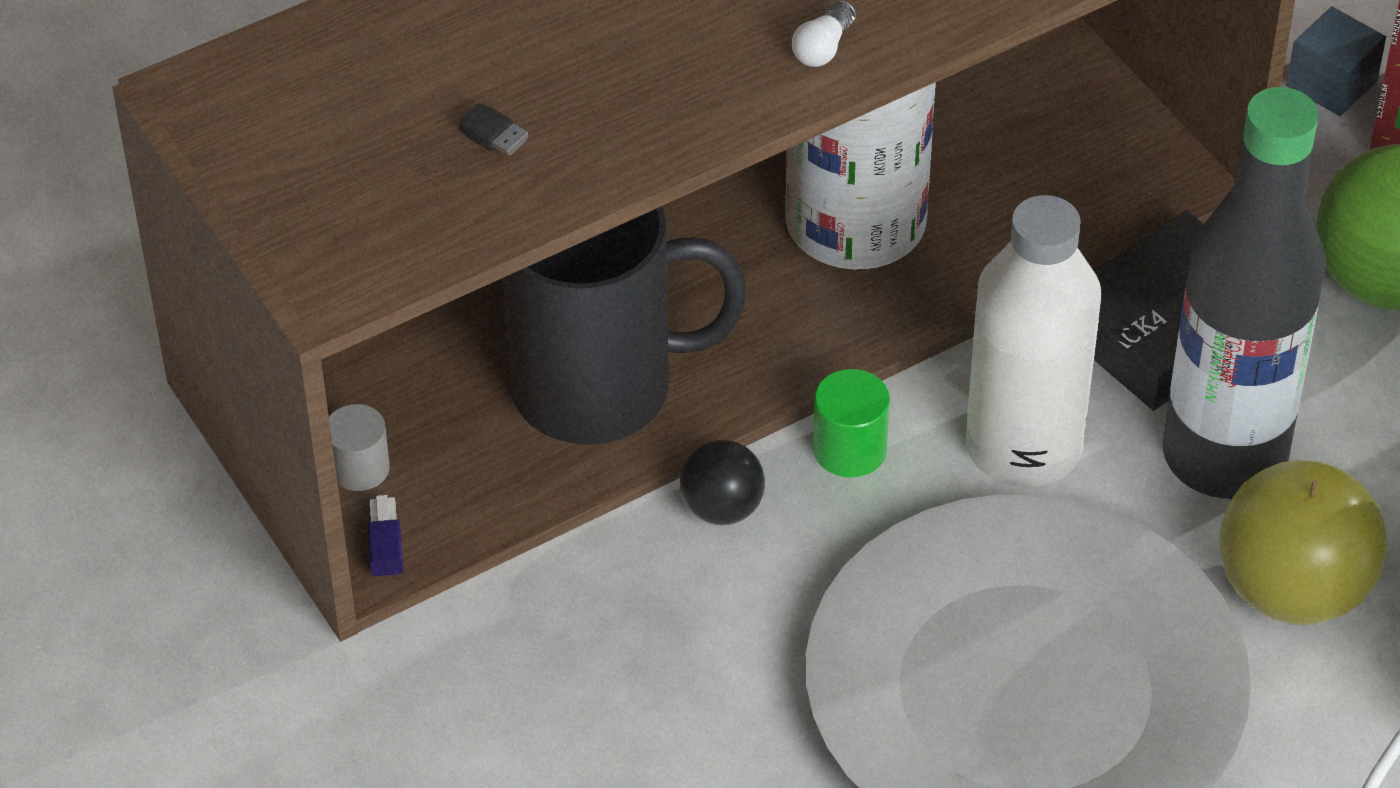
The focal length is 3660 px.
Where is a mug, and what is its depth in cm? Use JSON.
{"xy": [606, 329], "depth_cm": 166.9}
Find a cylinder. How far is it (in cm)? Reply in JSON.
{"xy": [359, 447], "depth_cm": 169.2}
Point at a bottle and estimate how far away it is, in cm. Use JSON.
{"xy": [1033, 349], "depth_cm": 164.7}
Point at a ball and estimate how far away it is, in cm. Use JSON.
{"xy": [722, 482], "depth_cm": 168.2}
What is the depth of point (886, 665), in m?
1.65
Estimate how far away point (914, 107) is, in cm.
171.7
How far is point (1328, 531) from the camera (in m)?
1.62
